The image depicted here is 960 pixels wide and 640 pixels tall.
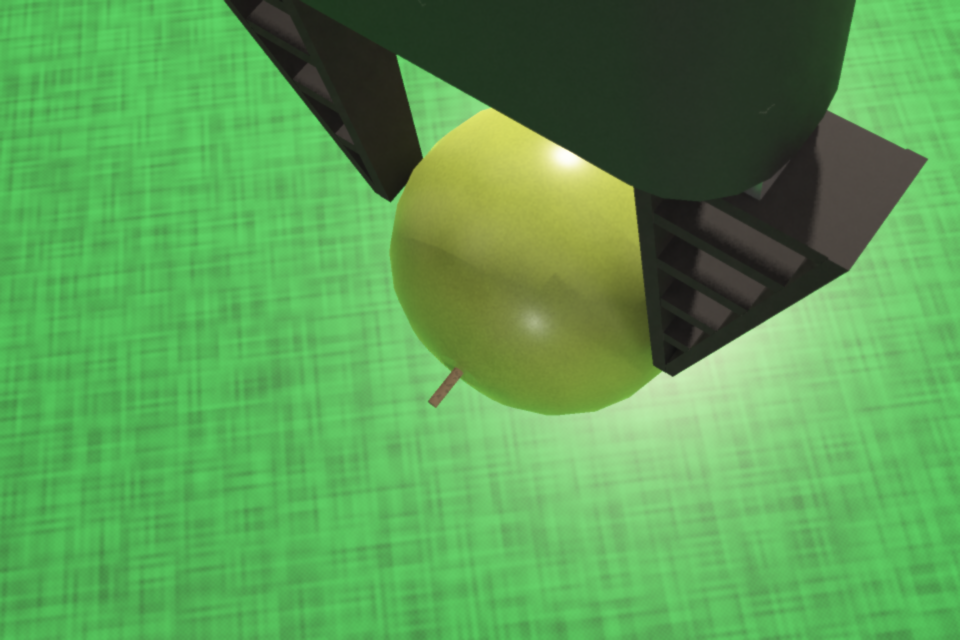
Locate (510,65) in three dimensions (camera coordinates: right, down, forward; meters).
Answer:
(0.004, -0.035, 0.168)

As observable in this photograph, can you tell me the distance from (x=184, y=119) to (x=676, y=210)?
376mm

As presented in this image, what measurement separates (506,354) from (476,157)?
0.04 m

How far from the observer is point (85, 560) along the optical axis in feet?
1.45

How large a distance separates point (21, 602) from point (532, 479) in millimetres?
186

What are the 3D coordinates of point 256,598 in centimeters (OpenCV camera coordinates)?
(-7.9, 9.8, 43.5)

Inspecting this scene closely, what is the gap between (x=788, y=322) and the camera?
0.48 m

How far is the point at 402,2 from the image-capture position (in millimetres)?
174

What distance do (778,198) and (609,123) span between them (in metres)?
0.03

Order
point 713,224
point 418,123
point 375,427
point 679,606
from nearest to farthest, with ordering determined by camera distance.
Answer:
point 713,224 < point 679,606 < point 375,427 < point 418,123

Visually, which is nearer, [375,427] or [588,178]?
[588,178]

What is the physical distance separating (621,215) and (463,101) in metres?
0.29

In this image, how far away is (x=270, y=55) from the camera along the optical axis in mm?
263

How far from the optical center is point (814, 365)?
473mm

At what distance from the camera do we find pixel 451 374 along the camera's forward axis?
11.17 inches

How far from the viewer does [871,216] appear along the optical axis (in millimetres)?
177

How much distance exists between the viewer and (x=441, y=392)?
282 millimetres

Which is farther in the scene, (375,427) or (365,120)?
(375,427)

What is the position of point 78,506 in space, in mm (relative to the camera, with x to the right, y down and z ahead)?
(-147, 68, 452)

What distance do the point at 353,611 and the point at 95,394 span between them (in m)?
0.13

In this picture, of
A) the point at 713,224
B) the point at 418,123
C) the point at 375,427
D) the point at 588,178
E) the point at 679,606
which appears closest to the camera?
the point at 713,224

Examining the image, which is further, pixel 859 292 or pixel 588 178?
pixel 859 292

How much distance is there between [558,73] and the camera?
161mm
